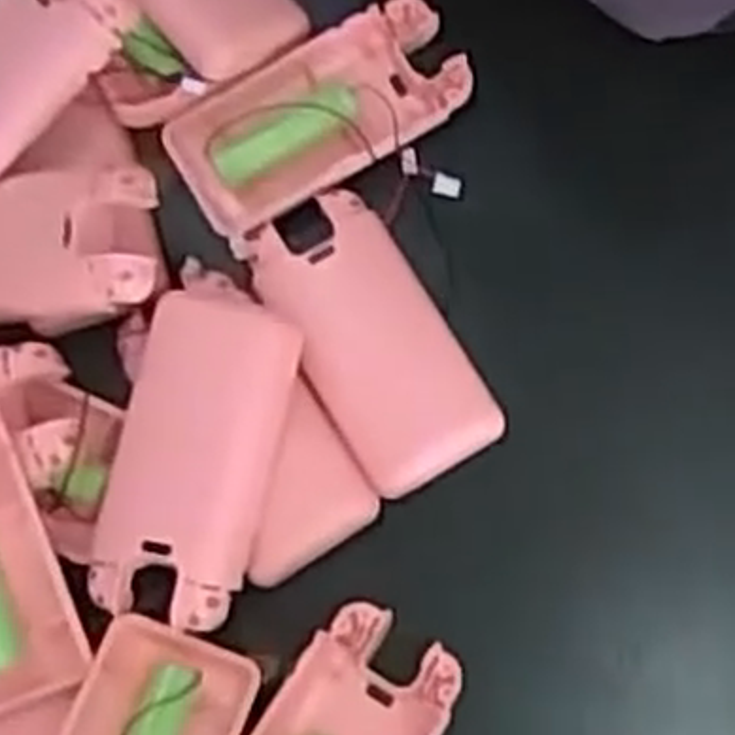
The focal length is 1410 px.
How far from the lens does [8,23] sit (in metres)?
0.444

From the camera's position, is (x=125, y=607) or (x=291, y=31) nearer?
(x=125, y=607)

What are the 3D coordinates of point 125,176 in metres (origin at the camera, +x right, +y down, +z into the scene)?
(-0.069, -0.055, 0.420)

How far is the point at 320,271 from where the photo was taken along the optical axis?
0.437 metres

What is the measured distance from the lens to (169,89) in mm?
453

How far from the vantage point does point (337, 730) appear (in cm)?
41.3

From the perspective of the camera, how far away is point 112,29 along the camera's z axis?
43.3 cm

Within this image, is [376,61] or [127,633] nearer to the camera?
[127,633]

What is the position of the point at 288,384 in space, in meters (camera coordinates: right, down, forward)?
(-0.023, 0.005, 0.423)

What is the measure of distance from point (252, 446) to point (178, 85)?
0.392 feet

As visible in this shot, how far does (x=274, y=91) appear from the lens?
1.510 ft

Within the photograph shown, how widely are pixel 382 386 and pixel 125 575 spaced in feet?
0.300

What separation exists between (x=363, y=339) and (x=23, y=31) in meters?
0.138

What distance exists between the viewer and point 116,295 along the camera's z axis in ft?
1.371

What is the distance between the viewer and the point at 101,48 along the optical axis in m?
0.436

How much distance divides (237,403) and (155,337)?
0.104ft

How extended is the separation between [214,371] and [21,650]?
0.095 meters

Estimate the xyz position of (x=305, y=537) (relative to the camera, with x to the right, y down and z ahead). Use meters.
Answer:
(-0.018, 0.050, 0.423)

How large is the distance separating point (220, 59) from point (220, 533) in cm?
14.8

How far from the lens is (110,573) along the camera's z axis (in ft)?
1.345

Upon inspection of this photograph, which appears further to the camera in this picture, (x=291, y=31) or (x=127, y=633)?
(x=291, y=31)
